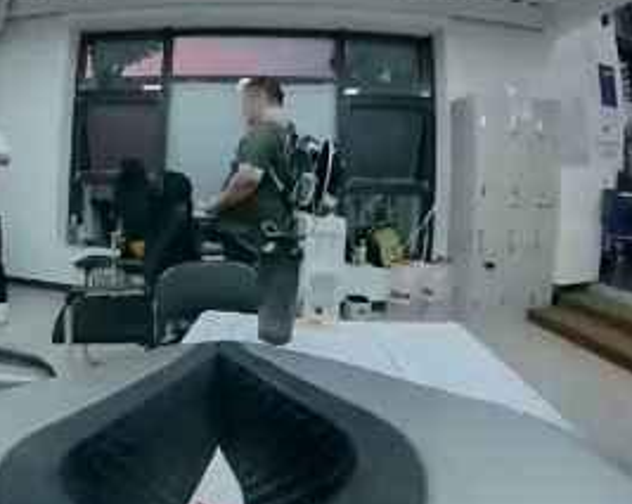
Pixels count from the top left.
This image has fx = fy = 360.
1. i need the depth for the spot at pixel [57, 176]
Approximately 259 cm
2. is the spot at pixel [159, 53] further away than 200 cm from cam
Yep
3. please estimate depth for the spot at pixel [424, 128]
Approximately 342 cm
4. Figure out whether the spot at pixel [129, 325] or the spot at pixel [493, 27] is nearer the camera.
The spot at pixel [129, 325]
